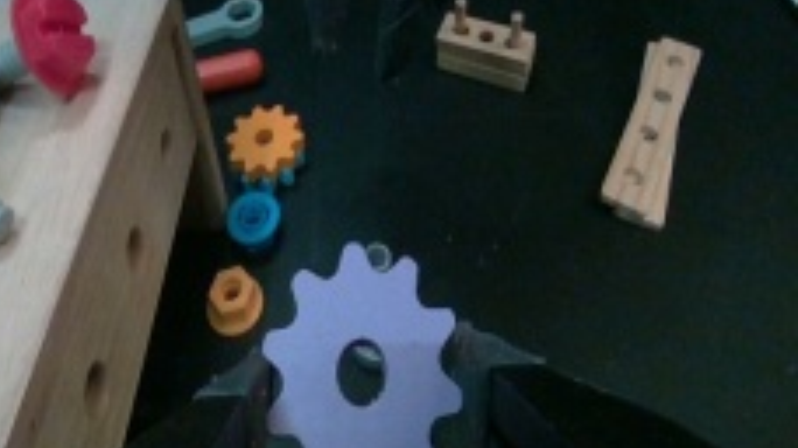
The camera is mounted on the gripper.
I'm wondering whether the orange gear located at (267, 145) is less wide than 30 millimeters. no
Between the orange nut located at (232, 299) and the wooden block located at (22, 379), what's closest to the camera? The wooden block is closer to the camera.
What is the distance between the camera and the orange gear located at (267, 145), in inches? Looks like 14.8 inches.
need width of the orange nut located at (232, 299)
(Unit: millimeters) 30 millimeters wide.
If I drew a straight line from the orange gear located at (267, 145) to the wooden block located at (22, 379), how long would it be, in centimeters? About 23.6 centimeters.
